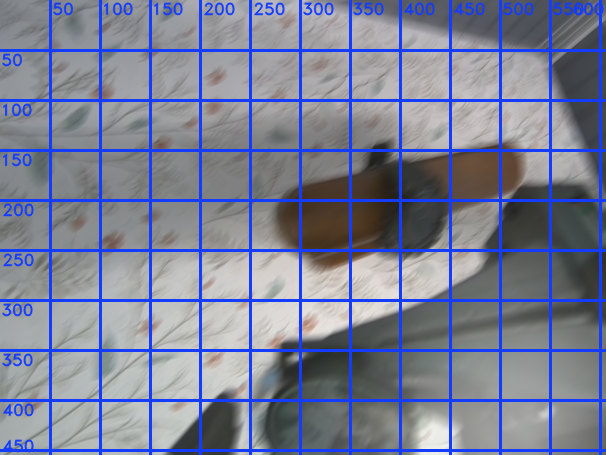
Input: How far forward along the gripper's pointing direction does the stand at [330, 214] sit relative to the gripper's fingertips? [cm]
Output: Around 11.9 cm.
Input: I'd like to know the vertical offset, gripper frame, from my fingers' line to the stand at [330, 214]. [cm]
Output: 0.6 cm up.
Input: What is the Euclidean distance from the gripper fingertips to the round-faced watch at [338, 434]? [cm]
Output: Around 1.3 cm.
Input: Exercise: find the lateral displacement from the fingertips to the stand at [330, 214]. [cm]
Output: 0.7 cm to the left.
